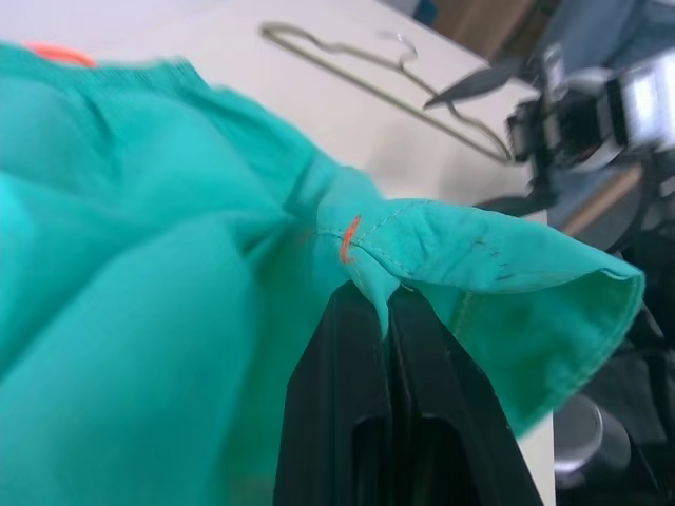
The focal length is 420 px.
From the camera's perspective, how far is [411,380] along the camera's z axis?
0.206 feet

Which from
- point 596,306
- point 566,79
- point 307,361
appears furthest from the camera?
point 566,79

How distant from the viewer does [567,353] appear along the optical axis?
0.09 metres

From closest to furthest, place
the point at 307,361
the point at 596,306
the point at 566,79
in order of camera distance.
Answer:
the point at 307,361 → the point at 596,306 → the point at 566,79

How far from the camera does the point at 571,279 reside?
0.09m

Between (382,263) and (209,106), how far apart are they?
0.618ft

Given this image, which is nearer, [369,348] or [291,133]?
[369,348]

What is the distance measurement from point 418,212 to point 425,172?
0.792ft

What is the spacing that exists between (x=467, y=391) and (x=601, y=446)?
0.41 m

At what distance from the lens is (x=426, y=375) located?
6.3 centimetres

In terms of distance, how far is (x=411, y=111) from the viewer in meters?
0.39

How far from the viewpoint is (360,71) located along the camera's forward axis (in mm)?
405

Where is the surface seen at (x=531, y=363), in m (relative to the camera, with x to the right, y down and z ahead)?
(0.045, 0.026, 0.096)

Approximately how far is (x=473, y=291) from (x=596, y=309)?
25mm

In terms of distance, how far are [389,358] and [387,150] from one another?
28.3 cm

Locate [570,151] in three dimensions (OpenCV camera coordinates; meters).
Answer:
(0.161, -0.072, 0.287)

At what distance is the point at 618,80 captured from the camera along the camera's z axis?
25.7 centimetres

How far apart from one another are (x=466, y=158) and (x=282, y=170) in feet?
0.69

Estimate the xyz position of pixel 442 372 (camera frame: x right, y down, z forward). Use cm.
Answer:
(1.6, 1.8, 6.4)

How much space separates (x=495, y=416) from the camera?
60 millimetres

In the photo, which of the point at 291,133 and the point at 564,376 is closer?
the point at 564,376

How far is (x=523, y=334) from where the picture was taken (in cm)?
9.6

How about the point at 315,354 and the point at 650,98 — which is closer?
the point at 315,354
